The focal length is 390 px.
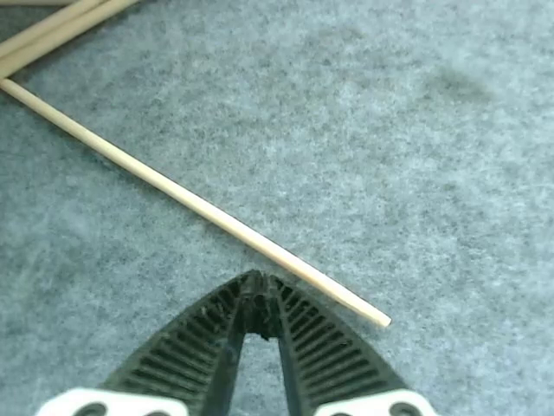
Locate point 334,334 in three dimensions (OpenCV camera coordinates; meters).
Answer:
(0.012, 0.031, 0.095)

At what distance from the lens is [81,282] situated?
0.497 ft

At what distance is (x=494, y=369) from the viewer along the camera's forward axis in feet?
0.45

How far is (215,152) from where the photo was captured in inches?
6.43

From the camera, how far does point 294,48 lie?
174mm

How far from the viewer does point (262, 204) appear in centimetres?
15.7

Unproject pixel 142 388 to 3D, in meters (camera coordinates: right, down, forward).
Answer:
(-0.029, 0.036, 0.078)

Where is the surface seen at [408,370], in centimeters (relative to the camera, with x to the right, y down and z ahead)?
(4.3, 5.7, 13.9)

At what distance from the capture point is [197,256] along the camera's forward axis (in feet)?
0.50

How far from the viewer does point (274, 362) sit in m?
0.14

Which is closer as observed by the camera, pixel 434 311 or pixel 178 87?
pixel 434 311

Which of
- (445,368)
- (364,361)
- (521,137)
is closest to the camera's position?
(364,361)

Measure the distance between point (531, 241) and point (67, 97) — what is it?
20.2 cm

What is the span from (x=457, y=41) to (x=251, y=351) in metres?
0.16

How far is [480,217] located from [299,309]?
0.09 metres

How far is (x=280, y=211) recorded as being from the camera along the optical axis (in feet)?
0.51

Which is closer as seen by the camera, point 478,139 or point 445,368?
point 445,368

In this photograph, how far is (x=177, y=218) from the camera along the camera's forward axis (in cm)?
15.7

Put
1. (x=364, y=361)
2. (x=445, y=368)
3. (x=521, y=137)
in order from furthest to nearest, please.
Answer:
1. (x=521, y=137)
2. (x=445, y=368)
3. (x=364, y=361)

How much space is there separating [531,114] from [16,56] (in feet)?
0.74

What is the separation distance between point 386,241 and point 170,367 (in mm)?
95

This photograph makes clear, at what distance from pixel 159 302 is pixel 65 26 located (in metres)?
0.13

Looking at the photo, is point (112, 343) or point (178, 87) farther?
point (178, 87)
